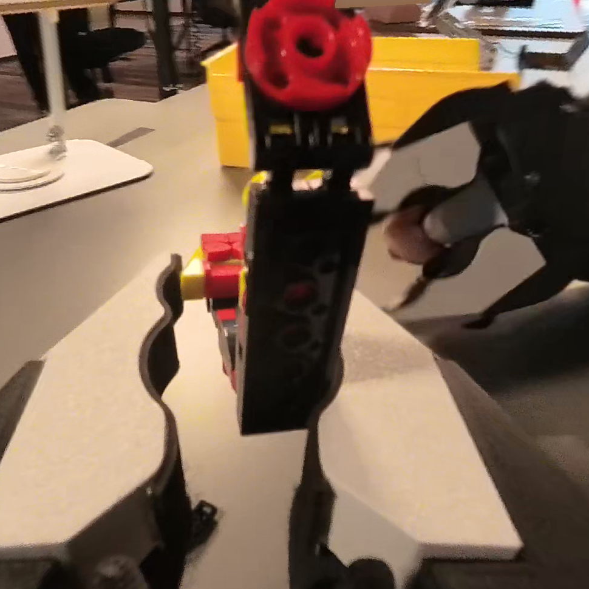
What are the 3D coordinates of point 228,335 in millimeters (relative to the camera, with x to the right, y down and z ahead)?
(-16, 10, 109)

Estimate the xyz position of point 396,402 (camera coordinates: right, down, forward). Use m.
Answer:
(0.017, 0.019, 0.087)

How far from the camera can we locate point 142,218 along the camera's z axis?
0.415 m

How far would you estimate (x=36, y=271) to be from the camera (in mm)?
337

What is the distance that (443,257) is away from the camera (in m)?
0.271

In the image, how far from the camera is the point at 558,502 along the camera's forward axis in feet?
0.235

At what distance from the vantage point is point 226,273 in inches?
4.68

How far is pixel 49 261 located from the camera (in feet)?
1.140

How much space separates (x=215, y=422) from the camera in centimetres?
23.3

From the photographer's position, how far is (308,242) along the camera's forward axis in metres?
0.068

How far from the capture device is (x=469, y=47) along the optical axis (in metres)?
0.616

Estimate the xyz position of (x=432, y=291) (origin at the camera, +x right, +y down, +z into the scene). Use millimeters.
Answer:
(55, 0, 208)
